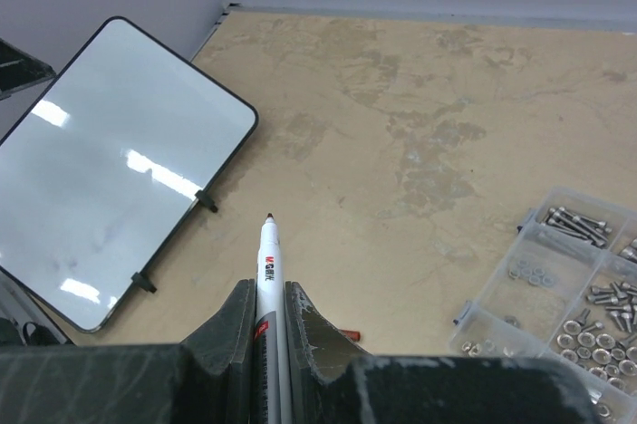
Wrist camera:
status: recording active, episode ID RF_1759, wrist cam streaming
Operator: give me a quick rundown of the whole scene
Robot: A dark gripper holds a white pen-like marker upright over a tan, stained surface. A whiteboard with a black frame is on the left, and a clear compartment box of metal screws and other hardware is on the right. A small red object is partly hidden behind the gripper.
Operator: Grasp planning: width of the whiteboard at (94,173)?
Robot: around 11.5 inches
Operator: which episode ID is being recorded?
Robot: The episode ID is RF_1759.
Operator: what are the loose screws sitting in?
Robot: a clear plastic compartment box
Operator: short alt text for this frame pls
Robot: Robot workspace viewed from the wrist camera
